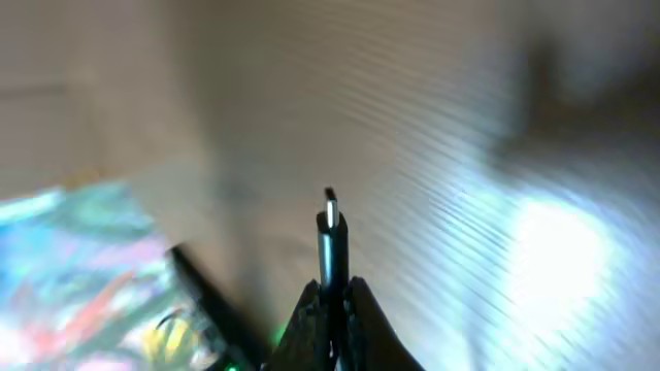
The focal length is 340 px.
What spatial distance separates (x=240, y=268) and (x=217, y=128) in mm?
137

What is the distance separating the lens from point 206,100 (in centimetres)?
24.4

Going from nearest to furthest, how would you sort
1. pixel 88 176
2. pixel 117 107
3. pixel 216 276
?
pixel 216 276, pixel 117 107, pixel 88 176

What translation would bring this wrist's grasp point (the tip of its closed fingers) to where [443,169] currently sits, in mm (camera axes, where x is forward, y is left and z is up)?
(27, -43, 40)

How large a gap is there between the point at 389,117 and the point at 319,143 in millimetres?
47

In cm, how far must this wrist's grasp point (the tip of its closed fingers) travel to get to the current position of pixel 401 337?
9.8

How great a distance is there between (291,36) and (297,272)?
0.151 meters

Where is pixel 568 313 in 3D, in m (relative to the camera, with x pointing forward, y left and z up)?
(0.107, -0.078, -0.042)

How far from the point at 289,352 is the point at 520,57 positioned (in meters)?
0.095

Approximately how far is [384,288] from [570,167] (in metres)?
0.104

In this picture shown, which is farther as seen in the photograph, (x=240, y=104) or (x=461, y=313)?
(x=240, y=104)

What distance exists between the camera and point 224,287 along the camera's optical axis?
0.372m

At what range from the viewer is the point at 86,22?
1.376ft

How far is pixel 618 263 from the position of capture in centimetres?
9.2

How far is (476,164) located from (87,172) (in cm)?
79.7

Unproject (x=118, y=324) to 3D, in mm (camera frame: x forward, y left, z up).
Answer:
(924, 582, -390)

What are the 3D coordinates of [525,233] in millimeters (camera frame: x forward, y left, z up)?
(108, -65, -16)

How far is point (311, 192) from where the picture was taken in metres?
0.187

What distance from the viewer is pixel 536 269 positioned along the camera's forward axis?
0.359 feet

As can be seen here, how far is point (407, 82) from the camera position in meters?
0.121

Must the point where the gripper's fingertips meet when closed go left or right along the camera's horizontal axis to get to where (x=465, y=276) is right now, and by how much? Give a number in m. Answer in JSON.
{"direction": "right", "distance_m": 0.055}

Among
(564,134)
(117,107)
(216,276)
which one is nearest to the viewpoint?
(564,134)

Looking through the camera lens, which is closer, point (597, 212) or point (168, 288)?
point (597, 212)

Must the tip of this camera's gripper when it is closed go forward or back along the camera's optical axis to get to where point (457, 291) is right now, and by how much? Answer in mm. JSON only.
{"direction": "forward", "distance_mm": 41}

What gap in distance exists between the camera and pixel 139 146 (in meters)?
0.435

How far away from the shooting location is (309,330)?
6.9 cm
